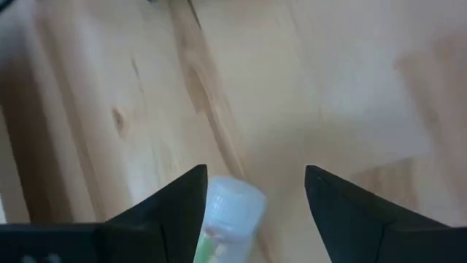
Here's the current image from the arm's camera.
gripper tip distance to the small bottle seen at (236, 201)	1.4 inches
